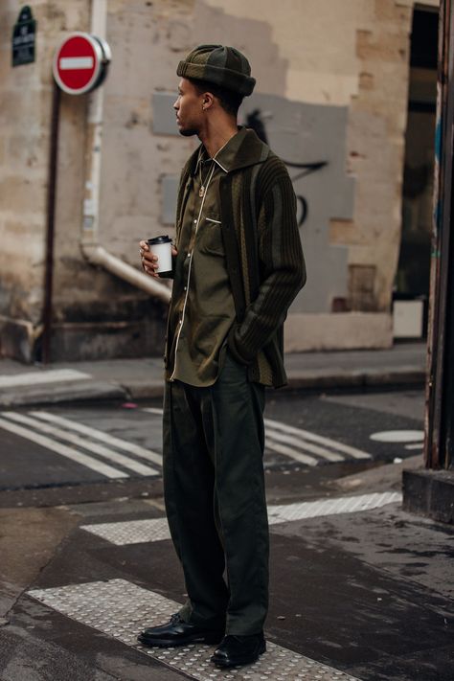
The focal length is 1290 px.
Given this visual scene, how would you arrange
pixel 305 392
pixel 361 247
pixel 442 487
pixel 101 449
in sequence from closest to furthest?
pixel 442 487 < pixel 101 449 < pixel 305 392 < pixel 361 247

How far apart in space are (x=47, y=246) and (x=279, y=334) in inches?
335

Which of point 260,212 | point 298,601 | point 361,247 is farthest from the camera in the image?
point 361,247

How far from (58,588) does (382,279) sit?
398 inches

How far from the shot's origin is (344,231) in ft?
48.4

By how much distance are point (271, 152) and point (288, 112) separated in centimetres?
980

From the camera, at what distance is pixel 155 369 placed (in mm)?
12750

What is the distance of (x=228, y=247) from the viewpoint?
4.45 meters

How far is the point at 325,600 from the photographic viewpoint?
5391 millimetres

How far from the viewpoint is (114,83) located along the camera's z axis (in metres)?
13.0

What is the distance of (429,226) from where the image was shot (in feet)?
53.8

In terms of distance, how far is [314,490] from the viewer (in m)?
8.20

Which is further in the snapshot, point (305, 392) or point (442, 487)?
point (305, 392)

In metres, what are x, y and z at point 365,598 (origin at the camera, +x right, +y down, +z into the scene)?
(0.58, 1.08, 5.43)

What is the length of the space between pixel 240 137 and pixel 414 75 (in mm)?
11961

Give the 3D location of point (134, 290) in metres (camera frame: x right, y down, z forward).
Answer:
(-0.96, -0.52, 13.37)

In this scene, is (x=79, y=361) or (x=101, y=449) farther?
(x=79, y=361)

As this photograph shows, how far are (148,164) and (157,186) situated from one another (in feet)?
0.81

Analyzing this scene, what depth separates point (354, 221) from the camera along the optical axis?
1482 cm

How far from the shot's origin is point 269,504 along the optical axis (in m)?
7.52

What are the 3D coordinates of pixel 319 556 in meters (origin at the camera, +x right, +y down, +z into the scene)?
(0.44, 1.02, 6.08)

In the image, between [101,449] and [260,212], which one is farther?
[101,449]

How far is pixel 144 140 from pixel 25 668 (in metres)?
9.31
